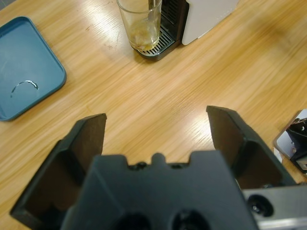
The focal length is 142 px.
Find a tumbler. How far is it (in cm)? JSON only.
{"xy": [140, 21], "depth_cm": 22.8}
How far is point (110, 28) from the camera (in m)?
0.34
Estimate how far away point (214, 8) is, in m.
0.28
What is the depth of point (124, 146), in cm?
27.6
